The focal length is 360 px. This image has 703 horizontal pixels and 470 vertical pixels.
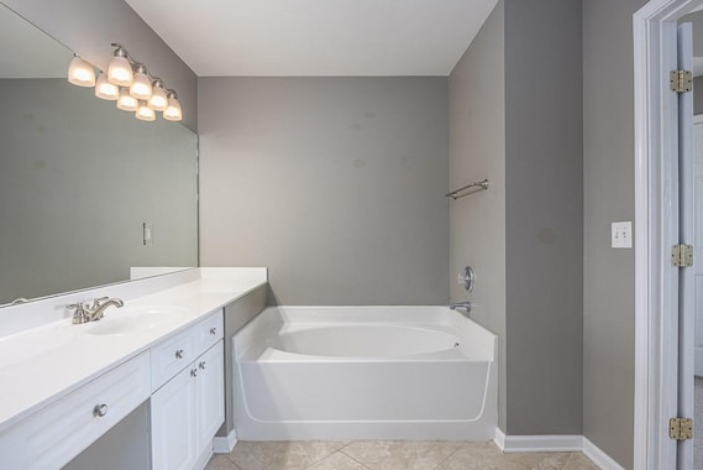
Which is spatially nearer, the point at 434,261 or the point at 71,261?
the point at 71,261

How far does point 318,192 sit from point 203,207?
884mm

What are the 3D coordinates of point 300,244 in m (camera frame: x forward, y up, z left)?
(2.74, -0.07, 0.39)

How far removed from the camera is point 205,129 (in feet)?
8.89

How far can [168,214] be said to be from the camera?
233 cm

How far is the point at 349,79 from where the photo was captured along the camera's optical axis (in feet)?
8.98

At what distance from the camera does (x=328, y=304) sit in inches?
109

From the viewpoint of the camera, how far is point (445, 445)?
1.94 m

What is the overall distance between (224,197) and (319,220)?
0.75 m

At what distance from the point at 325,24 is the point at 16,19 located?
4.56 feet

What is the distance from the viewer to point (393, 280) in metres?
2.78

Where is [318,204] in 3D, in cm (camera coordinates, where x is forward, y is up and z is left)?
(274, 23, 26)

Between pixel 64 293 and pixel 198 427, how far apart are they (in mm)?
805

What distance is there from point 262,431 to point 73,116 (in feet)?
5.94

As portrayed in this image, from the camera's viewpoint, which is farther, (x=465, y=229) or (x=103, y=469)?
(x=465, y=229)

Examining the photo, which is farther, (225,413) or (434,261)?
(434,261)

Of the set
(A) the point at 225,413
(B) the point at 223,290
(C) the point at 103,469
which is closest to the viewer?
(C) the point at 103,469

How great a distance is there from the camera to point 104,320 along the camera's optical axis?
150 centimetres

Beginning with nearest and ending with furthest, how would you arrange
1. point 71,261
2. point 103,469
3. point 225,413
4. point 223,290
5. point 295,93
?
point 103,469, point 71,261, point 225,413, point 223,290, point 295,93

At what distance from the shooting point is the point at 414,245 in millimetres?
2776

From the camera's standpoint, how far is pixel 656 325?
4.85 feet

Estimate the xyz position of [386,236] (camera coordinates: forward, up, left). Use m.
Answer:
(2.77, -0.01, -0.27)

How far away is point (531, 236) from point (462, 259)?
679 millimetres
